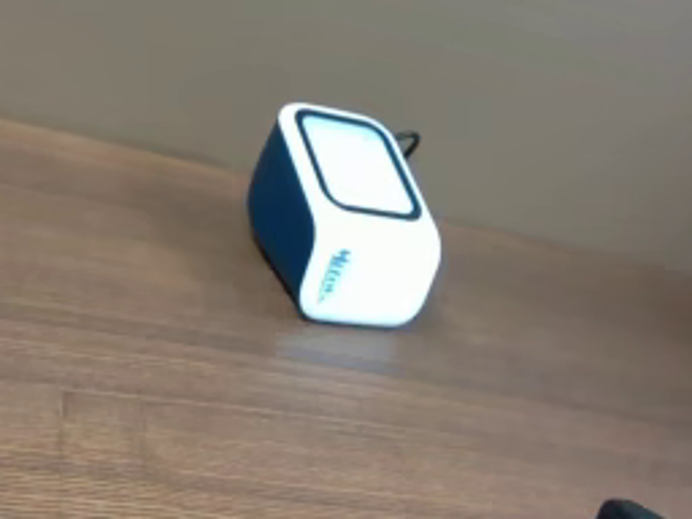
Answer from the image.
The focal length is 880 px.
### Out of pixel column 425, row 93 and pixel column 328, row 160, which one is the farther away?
Pixel column 425, row 93

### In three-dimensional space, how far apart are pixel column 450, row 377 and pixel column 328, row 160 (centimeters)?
14.3cm

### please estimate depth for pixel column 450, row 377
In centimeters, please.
53.0cm

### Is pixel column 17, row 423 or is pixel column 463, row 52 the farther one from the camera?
Pixel column 463, row 52

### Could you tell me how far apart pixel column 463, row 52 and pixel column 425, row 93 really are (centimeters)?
3.9cm

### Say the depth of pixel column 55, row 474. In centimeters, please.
33.4cm

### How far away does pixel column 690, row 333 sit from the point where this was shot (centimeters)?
74.5cm

